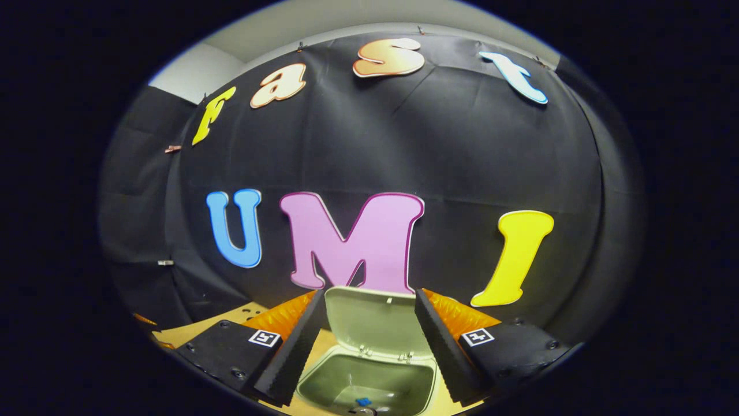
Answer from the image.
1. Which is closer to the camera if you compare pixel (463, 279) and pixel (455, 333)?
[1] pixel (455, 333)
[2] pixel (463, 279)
1
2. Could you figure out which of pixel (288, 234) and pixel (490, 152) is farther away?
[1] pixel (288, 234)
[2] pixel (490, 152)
1
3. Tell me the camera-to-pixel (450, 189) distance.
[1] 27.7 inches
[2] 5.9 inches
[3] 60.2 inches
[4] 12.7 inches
4
